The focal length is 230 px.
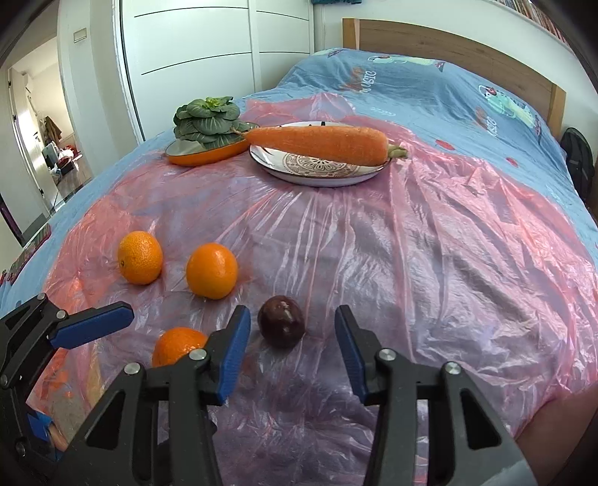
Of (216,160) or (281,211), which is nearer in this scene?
(281,211)

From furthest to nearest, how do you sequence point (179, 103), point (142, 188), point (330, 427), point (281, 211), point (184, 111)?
point (179, 103)
point (184, 111)
point (142, 188)
point (281, 211)
point (330, 427)

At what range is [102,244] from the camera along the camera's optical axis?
0.608ft

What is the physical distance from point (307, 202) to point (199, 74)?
101.6 cm

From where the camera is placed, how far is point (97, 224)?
0.686 feet

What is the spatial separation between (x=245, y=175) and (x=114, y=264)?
0.171 metres

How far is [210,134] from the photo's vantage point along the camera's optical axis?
12.05 inches

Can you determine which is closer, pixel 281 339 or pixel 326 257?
pixel 281 339

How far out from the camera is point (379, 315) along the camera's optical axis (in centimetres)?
12.4

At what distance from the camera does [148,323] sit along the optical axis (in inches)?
5.39

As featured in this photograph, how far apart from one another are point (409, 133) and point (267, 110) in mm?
276

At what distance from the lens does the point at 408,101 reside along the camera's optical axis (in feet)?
1.977

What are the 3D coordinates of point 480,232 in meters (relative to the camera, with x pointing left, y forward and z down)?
(-0.178, 0.163, -0.017)

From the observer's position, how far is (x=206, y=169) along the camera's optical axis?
276 mm

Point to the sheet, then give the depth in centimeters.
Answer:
[429, 243], 15.4 centimeters

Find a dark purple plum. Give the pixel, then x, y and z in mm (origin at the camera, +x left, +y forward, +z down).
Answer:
(280, 321), at (6, 117, 37)

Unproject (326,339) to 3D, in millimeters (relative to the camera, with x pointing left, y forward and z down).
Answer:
(-19, 121, 49)

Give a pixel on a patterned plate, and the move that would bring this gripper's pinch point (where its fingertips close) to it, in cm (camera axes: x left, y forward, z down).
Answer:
(321,175), offset (-3.2, 11.9, -12.1)

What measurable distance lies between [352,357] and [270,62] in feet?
4.863

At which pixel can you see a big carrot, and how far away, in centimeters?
(318, 144), 24.9 centimeters

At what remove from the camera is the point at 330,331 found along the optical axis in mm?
124

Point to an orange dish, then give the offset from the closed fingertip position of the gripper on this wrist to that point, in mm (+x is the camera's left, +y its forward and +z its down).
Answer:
[202, 157], offset (130, 164, -171)
